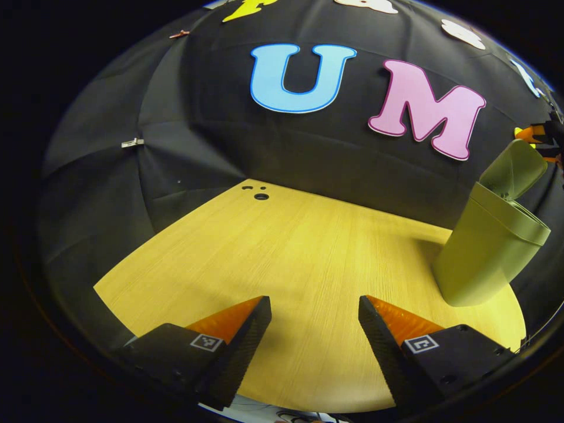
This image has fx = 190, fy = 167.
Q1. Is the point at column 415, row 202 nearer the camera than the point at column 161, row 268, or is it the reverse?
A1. the point at column 161, row 268

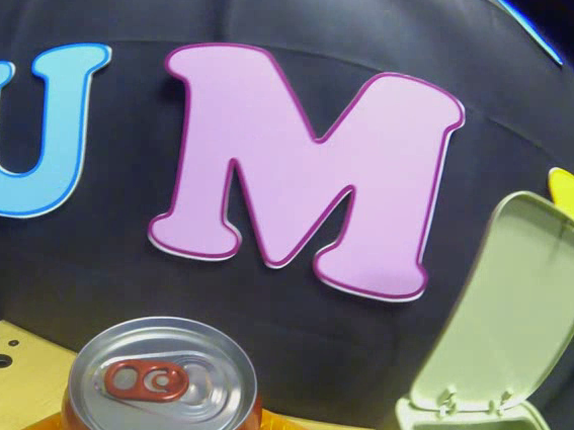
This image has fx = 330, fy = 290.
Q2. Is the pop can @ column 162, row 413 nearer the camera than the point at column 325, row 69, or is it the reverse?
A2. the pop can @ column 162, row 413

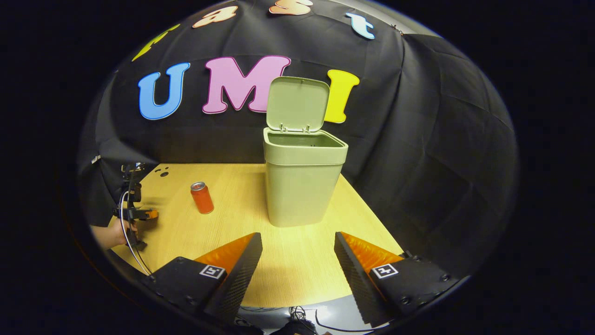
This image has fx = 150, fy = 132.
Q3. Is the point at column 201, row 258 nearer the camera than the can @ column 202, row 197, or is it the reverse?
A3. the point at column 201, row 258

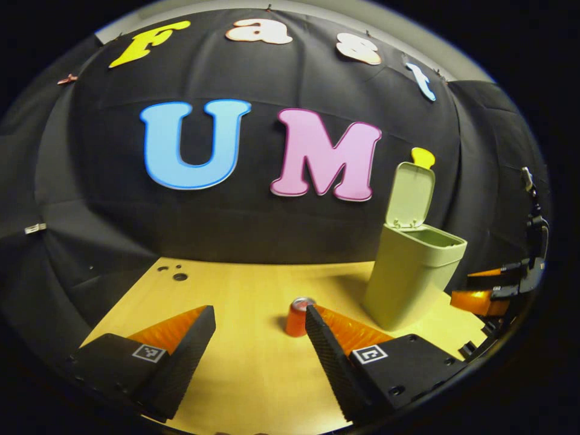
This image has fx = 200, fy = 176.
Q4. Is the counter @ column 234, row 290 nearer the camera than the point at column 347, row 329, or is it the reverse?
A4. the point at column 347, row 329

